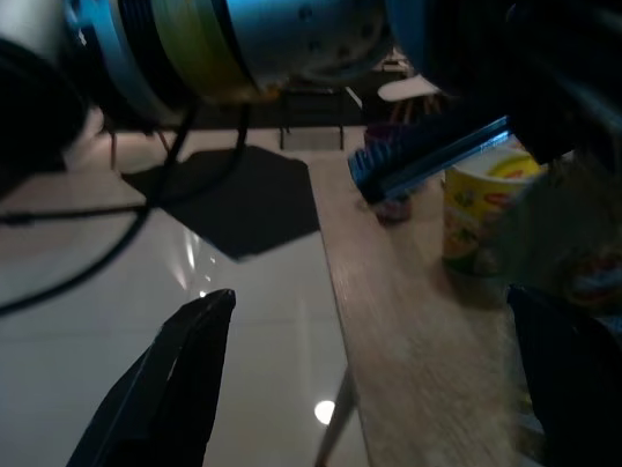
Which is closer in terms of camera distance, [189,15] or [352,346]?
[189,15]

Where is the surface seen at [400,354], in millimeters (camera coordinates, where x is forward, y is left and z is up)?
(328, -63, -85)

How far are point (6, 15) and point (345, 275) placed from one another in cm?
31.4

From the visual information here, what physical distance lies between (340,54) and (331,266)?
11.06 inches

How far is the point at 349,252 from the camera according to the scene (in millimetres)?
466

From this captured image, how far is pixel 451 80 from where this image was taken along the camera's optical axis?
13.2cm

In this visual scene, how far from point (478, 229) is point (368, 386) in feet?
0.582

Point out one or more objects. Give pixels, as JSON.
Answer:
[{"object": "pouch", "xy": [615, 284]}]

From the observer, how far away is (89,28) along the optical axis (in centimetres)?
17.6

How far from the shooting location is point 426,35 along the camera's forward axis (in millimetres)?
125

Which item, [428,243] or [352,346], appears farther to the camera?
[428,243]

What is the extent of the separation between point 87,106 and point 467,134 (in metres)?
0.156

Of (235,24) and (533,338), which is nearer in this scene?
(533,338)

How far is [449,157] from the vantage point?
10.7 centimetres

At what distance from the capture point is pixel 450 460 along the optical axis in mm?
251

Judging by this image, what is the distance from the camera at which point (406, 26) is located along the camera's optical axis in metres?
0.128

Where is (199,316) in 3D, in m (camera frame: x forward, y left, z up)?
(0.095, 0.022, -0.016)

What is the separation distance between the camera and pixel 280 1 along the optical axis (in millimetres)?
163
